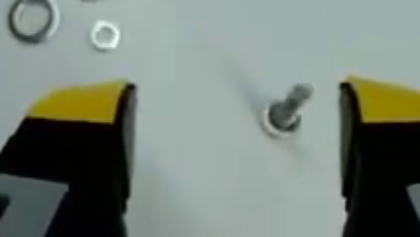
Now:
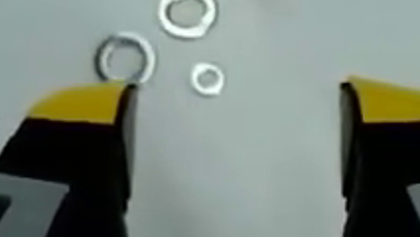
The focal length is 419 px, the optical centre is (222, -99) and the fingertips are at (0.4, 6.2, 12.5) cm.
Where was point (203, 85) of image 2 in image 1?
[100, 40]
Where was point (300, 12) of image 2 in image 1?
out of view
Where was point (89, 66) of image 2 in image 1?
[4, 22]
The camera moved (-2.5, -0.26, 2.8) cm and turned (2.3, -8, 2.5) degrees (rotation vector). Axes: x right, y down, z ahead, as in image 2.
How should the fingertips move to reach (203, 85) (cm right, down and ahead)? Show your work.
In image 1: (100, 40)
Lens distortion: too large to triangulate
Depth by eye ≈ 21.0 cm
Right of the camera ≈ -1.0 cm
Down from the camera ≈ 9.9 cm
Offset = (right, down, depth) - fingertips = (-1.0, 9.9, 21.0) - (0.4, 6.2, 12.5) = (-1.4, 3.7, 8.5) cm
Would the fingertips close on that exact spot? no
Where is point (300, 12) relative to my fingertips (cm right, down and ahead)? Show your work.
In image 1: out of view, so can't triangulate
Depth by eye ≈ 23.7 cm
Right of the camera ≈ 4.6 cm
Down from the camera ≈ 6.6 cm
Offset = (right, down, depth) - fingertips = (4.6, 6.6, 23.7) - (0.4, 6.2, 12.5) = (4.2, 0.4, 11.2) cm
Would the fingertips close on that exact spot? no
